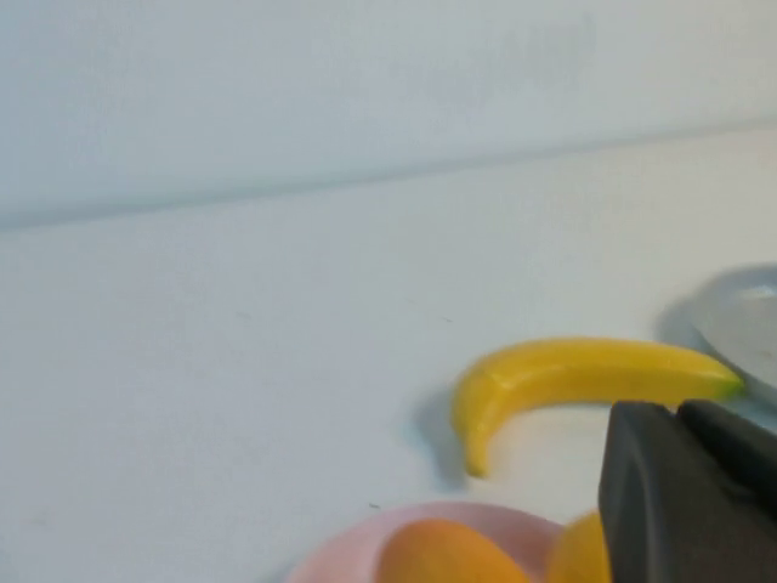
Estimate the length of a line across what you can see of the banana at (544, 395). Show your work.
Physical size ≈ 15.9 cm
Endpoints: (453, 425), (688, 349)
Size in pixels = sqrt((688 - 453)^2 + (425 - 349)^2) = 247 px
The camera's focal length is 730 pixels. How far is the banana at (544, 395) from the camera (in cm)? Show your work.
Distance = focal length * physical size / size in pixels = 730 * 15.9 / 247 = 47.0 cm
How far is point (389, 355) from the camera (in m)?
0.51
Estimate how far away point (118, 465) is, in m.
0.43
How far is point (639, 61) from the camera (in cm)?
83.3
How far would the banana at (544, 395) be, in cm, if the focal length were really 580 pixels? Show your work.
Distance = focal length * physical size / size in pixels = 580 * 15.9 / 247 = 37.3 cm
